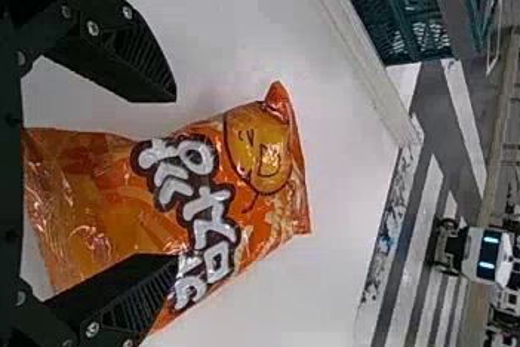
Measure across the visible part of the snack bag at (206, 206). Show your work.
Actual size ~ 20.8 cm
Edge pixels: (39, 238), (306, 188)
Size in pixels = sqrt((306 - 39)**2 + (238 - 188)**2) = 272 px
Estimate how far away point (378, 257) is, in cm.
250.1
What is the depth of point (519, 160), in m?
6.462
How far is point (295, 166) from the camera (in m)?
0.302
